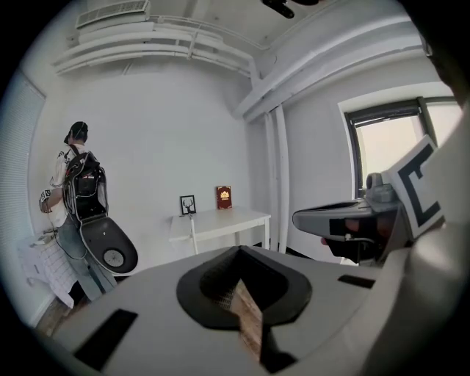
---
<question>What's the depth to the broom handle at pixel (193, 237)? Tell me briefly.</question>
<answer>Close to 24 inches.</answer>
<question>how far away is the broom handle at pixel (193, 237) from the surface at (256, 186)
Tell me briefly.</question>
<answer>approx 46 inches</answer>
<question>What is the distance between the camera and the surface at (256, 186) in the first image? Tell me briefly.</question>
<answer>About 62 inches from the camera.</answer>
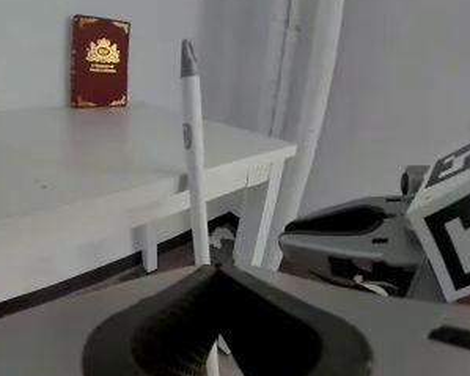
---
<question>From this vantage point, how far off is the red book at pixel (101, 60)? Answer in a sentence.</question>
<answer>The camera is 22 inches from the red book at pixel (101, 60).</answer>
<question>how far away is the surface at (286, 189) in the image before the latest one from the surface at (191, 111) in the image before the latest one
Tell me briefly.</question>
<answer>57 inches</answer>
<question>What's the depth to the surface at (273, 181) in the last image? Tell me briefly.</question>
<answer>Maybe 20 inches.</answer>
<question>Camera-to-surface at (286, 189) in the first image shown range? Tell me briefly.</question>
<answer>Approximately 46 inches.</answer>
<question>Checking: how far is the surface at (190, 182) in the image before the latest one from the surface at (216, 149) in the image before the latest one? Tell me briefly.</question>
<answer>Just about 20 inches.</answer>
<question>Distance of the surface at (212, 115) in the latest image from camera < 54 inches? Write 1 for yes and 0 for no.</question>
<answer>1</answer>
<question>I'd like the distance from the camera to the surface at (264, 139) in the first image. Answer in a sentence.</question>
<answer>The surface at (264, 139) in the first image sits about 65 inches away.</answer>
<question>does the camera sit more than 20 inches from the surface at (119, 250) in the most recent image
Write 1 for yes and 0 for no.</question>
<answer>1</answer>
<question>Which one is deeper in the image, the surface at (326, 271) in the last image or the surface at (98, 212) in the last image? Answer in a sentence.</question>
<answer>The surface at (98, 212) in the last image, it's more distant.</answer>
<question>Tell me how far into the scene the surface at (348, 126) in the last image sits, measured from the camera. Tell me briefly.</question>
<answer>It's 35 inches away.</answer>
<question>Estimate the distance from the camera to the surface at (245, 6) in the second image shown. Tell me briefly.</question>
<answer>That's 37 inches.</answer>
